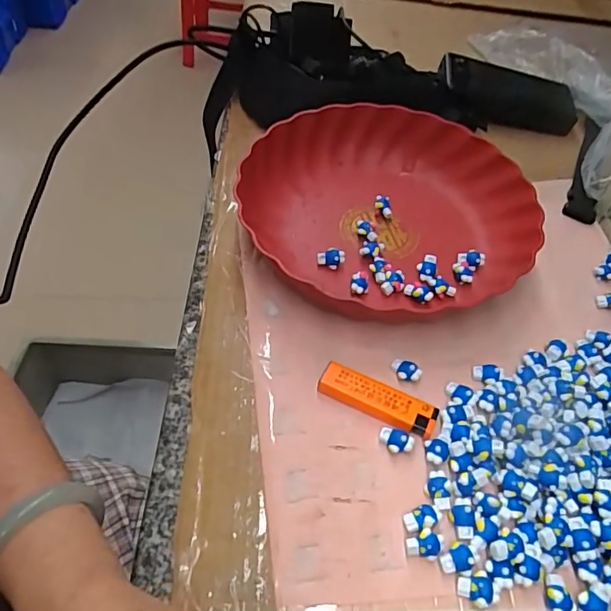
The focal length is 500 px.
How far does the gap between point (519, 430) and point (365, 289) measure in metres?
0.153

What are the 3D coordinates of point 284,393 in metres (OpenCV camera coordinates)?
(-0.014, 0.060, 0.338)

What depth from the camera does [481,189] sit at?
0.469 metres

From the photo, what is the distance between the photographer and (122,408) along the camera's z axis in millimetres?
1169

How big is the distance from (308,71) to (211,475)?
0.449 m

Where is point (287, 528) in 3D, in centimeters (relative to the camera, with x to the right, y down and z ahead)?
(-1.0, 12.8, 28.3)

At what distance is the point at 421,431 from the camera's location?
0.319m

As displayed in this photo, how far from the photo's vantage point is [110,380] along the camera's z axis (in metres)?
1.155

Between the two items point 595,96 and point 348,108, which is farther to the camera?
point 595,96

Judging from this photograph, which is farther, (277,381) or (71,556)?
(277,381)

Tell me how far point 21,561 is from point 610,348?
1.309ft

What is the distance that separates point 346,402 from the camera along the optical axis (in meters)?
0.333

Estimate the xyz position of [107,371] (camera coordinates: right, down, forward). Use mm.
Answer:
(-450, 150, 1135)

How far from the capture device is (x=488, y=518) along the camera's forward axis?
0.928ft

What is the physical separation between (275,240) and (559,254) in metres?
0.257

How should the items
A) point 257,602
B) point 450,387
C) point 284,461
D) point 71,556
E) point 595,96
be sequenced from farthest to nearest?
1. point 595,96
2. point 450,387
3. point 284,461
4. point 257,602
5. point 71,556

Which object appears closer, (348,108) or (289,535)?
(289,535)

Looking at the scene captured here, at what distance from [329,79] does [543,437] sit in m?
0.412

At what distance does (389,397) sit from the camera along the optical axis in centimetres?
32.7

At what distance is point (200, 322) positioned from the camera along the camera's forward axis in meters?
0.383

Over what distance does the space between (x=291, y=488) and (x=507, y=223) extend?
0.292 m

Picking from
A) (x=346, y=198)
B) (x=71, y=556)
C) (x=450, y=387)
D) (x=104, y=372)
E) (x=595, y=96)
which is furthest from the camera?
(x=104, y=372)

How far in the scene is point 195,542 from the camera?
0.915 ft
